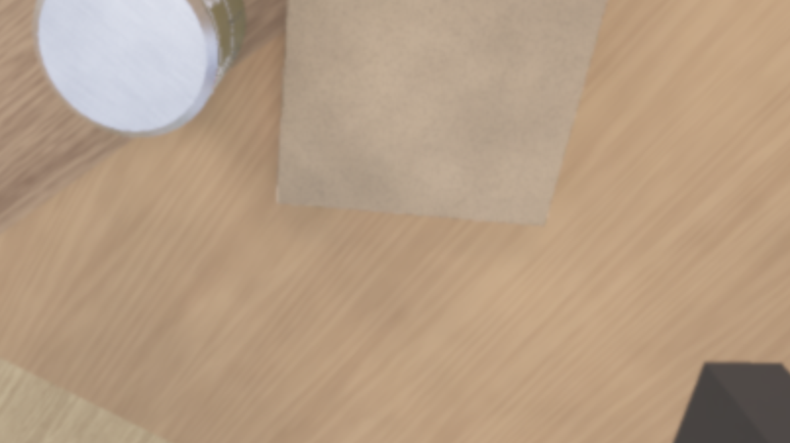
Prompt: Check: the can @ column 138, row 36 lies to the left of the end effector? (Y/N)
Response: Y

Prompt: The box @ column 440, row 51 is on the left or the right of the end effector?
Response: right

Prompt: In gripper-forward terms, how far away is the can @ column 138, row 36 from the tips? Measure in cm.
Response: 19.9 centimeters

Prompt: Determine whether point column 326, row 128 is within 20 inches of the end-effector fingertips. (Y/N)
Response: Y

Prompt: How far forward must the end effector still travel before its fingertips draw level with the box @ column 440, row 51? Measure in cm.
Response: 28.3 centimeters

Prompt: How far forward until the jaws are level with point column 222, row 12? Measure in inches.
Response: 9.2 inches

